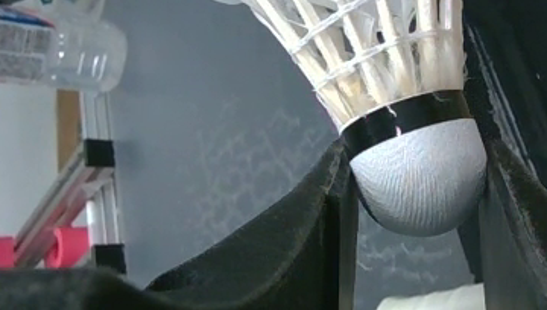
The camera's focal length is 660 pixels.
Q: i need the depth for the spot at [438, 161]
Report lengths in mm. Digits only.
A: 116
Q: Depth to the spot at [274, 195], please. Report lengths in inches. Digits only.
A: 17.5
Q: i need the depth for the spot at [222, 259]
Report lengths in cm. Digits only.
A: 8.6
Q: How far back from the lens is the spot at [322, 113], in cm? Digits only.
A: 40.1
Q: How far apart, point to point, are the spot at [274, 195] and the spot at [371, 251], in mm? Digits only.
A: 104
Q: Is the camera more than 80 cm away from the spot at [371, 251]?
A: no
